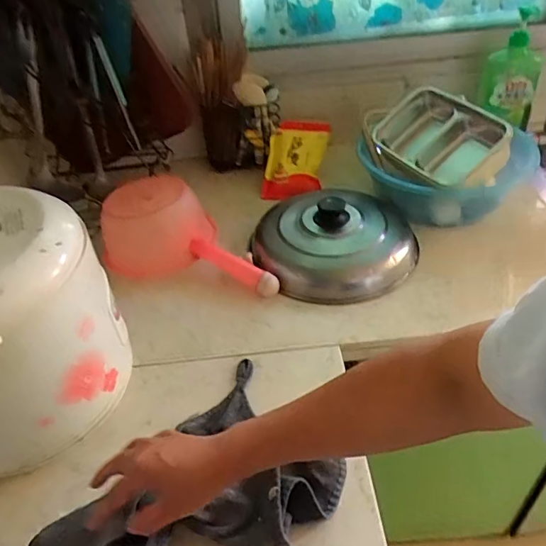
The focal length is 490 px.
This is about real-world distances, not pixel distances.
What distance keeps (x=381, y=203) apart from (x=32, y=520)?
0.691 meters

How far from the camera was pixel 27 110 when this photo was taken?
82.9 centimetres

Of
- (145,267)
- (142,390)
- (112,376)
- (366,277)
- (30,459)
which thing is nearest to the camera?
(30,459)

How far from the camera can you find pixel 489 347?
0.297m

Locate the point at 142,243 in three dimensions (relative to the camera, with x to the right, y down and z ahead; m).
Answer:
(-0.213, -0.048, 0.808)

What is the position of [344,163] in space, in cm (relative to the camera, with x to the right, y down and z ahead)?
(17.0, -26.1, 117.7)

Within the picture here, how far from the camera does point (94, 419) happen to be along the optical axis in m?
0.570

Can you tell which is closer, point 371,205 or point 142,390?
point 142,390

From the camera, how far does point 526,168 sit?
2.723 feet

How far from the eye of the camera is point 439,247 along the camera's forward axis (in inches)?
34.48

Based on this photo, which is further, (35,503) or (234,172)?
(234,172)

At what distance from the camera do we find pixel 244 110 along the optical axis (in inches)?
39.56

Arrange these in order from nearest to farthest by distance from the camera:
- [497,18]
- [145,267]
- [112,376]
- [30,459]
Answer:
[30,459]
[112,376]
[145,267]
[497,18]

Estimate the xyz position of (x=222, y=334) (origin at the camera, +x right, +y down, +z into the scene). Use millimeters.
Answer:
(-72, 87, 696)

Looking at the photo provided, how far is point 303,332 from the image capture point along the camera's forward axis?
68.6 centimetres

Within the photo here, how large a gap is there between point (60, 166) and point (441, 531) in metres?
1.141

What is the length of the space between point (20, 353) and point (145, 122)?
61.6cm

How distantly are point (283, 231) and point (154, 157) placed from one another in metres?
0.390

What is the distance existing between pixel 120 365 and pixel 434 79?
0.865 metres

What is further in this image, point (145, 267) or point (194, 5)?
point (194, 5)

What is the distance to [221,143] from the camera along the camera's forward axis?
1.037 meters

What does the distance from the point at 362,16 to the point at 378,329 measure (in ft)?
2.319

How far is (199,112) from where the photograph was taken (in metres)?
1.001
